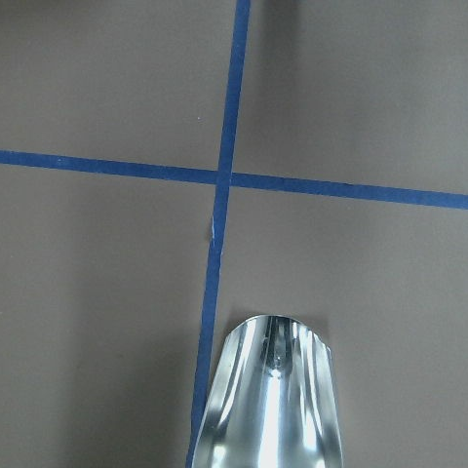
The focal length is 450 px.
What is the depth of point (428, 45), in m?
0.315
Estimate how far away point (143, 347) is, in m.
0.335
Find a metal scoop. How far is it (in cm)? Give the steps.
Location: (270, 411)
Edge pixels: (211, 391), (333, 391)
Size in the image = 333 − 211 = 122 px
True size ≈ 8.4 cm
Depth = focal length × true size / size in the image = 450 × 8.4 / 122 = 31.0 cm
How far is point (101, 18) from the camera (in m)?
0.333
